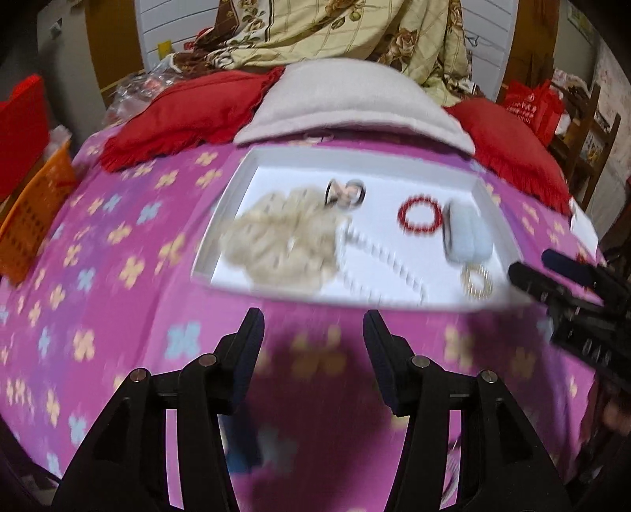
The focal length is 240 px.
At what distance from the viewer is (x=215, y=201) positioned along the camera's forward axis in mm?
276

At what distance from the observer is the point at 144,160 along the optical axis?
0.348 m

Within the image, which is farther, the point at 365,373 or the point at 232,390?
the point at 365,373

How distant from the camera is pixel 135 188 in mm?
310

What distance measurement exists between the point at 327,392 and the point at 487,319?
0.176 m

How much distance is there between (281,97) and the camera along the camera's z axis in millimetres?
339

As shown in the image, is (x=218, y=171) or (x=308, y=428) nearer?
(x=308, y=428)

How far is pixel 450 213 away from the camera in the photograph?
238 mm

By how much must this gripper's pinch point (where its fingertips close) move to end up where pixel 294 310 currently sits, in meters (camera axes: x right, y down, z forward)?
(-0.015, 0.010, 0.074)

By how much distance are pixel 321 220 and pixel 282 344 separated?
0.113 metres

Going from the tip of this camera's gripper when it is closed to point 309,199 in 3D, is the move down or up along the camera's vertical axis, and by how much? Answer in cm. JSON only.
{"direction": "up", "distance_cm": 9.4}

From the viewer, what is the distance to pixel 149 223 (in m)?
0.264

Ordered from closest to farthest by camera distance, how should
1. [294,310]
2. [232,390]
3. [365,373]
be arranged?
1. [232,390]
2. [365,373]
3. [294,310]

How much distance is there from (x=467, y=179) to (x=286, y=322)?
1.047 ft

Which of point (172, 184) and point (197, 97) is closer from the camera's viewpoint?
point (172, 184)

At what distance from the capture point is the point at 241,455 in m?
0.131

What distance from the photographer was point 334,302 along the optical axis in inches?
7.77

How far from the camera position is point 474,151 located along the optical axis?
1.129ft

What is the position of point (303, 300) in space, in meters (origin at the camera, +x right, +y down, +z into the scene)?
(-0.007, 0.035, 0.199)

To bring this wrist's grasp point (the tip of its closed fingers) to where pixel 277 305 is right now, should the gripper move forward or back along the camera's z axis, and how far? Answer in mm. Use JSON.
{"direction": "forward", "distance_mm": 76}

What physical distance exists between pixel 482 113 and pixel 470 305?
475 mm

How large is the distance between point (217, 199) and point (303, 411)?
250 mm

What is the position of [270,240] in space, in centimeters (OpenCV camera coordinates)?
(-3.5, -1.4, 20.2)

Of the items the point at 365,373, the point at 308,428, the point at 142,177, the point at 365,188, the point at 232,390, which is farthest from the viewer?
the point at 142,177

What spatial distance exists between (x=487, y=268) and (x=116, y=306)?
0.420 m

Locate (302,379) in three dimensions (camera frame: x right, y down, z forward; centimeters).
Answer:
(-0.8, 9.4, 17.1)

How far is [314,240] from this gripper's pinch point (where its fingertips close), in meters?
0.090
